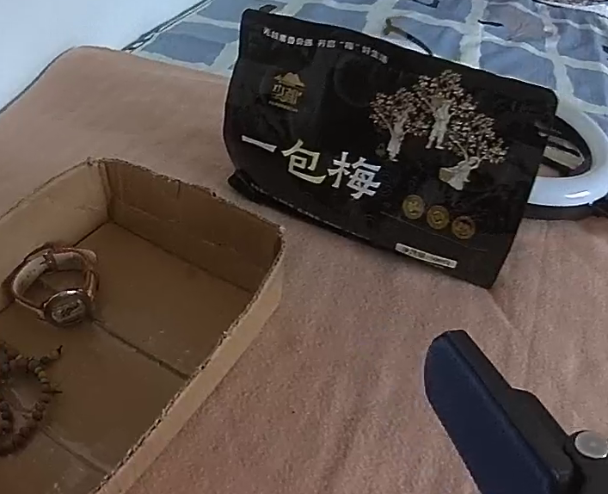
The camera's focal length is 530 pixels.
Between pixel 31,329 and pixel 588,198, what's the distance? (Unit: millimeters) 461 millimeters
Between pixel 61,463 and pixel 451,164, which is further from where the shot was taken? pixel 451,164
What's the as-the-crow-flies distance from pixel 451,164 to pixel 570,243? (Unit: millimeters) 160 millimeters
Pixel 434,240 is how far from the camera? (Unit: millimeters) 371 millimeters
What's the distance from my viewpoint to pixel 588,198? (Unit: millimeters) 428 millimeters
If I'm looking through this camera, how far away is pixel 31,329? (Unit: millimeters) 320 millimeters
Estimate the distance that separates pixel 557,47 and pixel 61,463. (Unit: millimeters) 868 millimeters
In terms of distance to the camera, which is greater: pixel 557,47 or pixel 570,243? pixel 557,47
